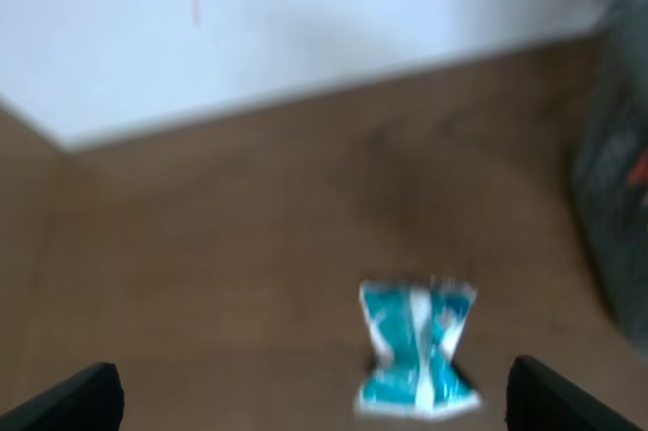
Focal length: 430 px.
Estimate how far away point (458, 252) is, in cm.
47.0
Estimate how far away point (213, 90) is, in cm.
61.8
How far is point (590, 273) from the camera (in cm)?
42.0
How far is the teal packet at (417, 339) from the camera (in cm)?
41.0
